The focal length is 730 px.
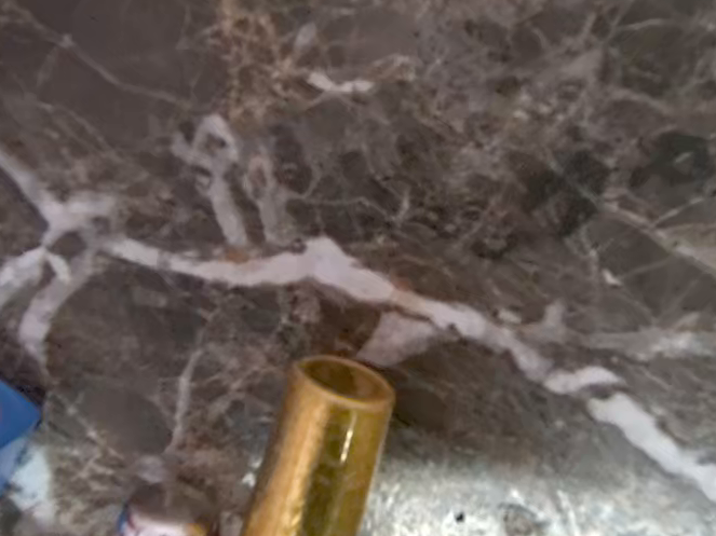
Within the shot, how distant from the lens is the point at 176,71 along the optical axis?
0.398 feet

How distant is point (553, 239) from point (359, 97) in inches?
1.51

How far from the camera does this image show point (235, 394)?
0.429 feet

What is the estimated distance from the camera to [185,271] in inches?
5.02

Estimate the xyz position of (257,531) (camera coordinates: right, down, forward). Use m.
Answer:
(-0.016, 0.039, 0.117)

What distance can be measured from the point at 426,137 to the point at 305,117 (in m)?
0.020

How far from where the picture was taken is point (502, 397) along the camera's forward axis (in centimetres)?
12.4

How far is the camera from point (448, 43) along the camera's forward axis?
0.374ft

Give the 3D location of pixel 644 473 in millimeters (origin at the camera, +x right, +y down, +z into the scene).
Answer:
(50, 33, 122)

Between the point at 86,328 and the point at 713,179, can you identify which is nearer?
the point at 713,179

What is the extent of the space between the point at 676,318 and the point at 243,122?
0.077 metres

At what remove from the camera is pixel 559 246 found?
0.117 metres

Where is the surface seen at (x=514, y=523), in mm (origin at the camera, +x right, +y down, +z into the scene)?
(28, 43, 128)

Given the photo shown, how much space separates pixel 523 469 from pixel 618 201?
4.6 cm

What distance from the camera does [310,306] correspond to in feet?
0.412

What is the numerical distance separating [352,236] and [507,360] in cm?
3.3

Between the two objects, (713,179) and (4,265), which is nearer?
(713,179)

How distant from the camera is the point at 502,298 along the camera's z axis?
0.395 ft

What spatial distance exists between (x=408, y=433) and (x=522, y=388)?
0.83 inches

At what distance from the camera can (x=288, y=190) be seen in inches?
4.81
